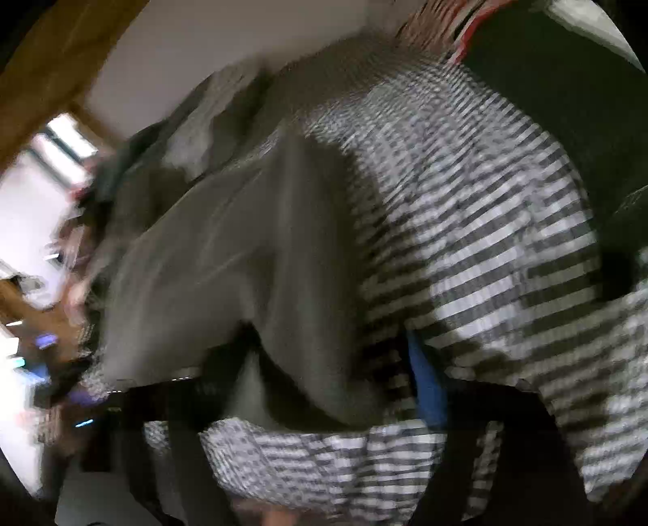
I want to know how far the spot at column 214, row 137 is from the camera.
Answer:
52.8 centimetres.
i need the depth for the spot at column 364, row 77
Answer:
The depth is 42.3 centimetres.
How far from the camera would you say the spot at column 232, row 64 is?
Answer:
83.2 centimetres or so.
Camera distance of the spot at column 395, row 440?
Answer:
That's 13.4 centimetres.
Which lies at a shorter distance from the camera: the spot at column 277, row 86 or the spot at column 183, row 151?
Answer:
The spot at column 183, row 151 is nearer the lens.
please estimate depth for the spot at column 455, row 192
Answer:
19.0 centimetres or so.
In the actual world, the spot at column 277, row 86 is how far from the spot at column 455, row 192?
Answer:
Around 83.1 centimetres, point to point.
